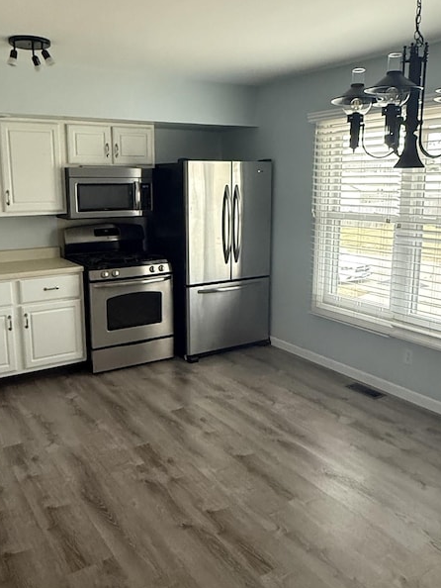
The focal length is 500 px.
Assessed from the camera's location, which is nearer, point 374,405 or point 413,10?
point 413,10

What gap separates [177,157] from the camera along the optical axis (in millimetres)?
4980

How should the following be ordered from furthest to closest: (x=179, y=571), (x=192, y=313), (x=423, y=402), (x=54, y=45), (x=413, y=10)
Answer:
(x=192, y=313) > (x=423, y=402) > (x=54, y=45) > (x=413, y=10) > (x=179, y=571)

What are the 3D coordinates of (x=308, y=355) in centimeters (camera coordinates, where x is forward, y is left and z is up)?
(451, -77, -54)

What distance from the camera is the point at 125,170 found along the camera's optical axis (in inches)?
166

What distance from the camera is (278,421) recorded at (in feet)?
11.1

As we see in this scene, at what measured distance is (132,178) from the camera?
14.0ft

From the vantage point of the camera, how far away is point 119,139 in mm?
4265

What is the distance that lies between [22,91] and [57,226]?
4.03ft

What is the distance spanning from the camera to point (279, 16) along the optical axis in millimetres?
2598

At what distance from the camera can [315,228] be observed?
4274mm

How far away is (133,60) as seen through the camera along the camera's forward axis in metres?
3.47

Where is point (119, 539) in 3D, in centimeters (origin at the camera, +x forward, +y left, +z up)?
(227, 46, -109)

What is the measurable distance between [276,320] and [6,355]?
7.94 feet

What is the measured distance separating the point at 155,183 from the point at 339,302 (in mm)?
1919

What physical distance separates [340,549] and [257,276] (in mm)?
2767

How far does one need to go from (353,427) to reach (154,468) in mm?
1327

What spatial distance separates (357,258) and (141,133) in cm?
216

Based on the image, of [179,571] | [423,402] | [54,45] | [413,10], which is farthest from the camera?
[423,402]

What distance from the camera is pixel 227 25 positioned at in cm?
271

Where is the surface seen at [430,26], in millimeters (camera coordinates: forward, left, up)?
(2866, -1199, 1534)

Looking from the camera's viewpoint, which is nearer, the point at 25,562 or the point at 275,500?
the point at 25,562

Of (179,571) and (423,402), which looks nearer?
(179,571)
